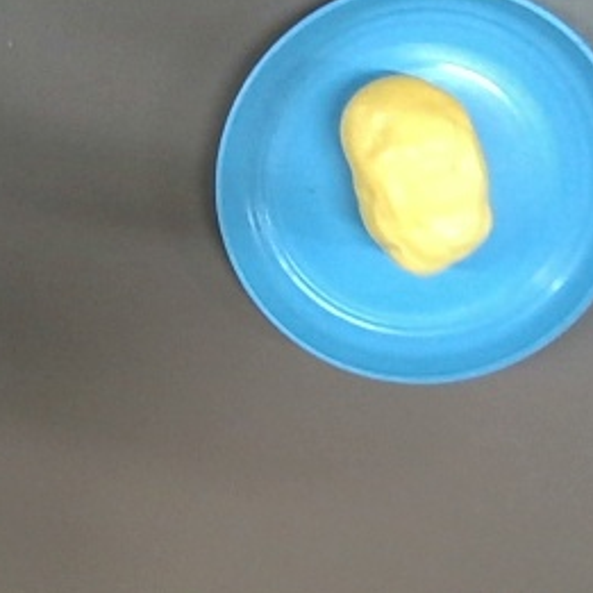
How long is the potato in reality? Tell me briefly.
Answer:
Lengthwise, the potato comes in at around 9.1 centimetres.
I'd like to know the width of the potato. Tell me briefly.
Answer:
The width across the potato works out to 5.9 centimetres.
From the camera, how far is the potato? Use a full sentence.
Answer:
From where the picture was taken, the potato is about 38.7 centimetres away.
What is the true 3D distance from the potato seen at [416, 171] to the plate seen at [291, 187]? Use a full sentence.
Answer:
Going straight from the potato to the plate covers 7.4 centimetres.
please estimate depth for the plate
Tell me briefly.
Answer:
The plate lies at roughly 43.8 centimetres from the camera.
